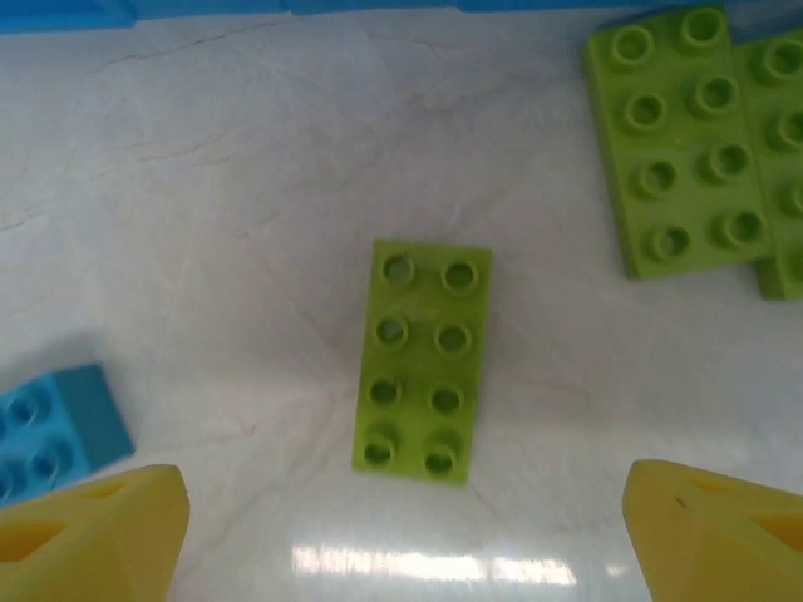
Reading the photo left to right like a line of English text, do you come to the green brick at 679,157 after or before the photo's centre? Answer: After.
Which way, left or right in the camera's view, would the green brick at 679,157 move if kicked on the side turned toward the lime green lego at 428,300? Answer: Right.
